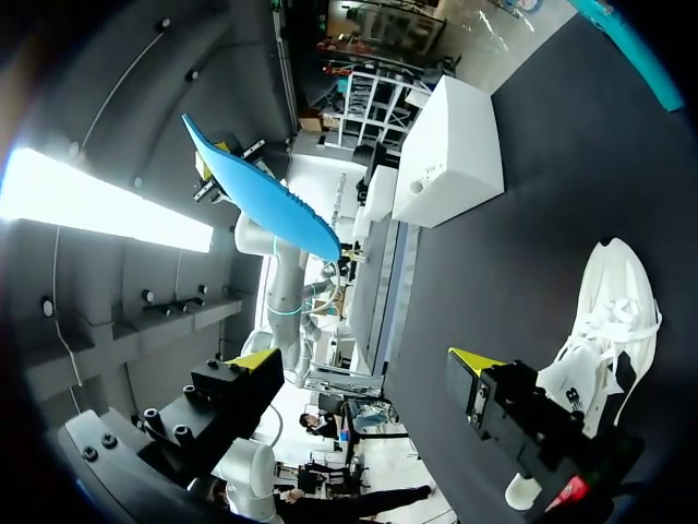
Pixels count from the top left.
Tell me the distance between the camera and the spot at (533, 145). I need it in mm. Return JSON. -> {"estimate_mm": 289}
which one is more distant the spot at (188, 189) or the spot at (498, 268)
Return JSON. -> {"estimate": "spot at (188, 189)"}
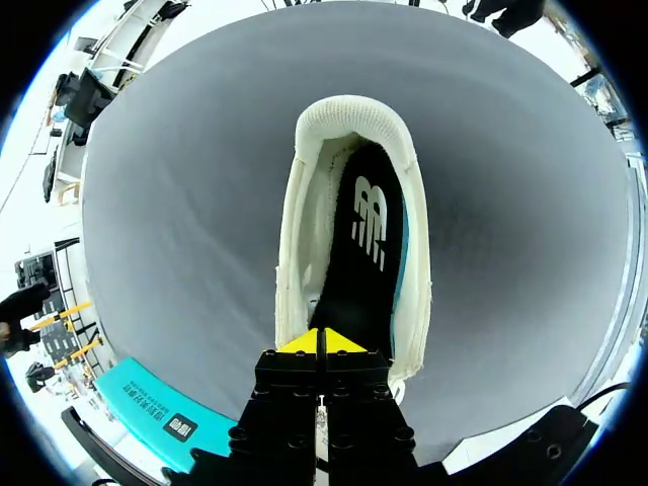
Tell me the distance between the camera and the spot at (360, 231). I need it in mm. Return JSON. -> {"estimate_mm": 136}
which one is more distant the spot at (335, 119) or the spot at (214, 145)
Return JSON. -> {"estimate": "spot at (214, 145)"}
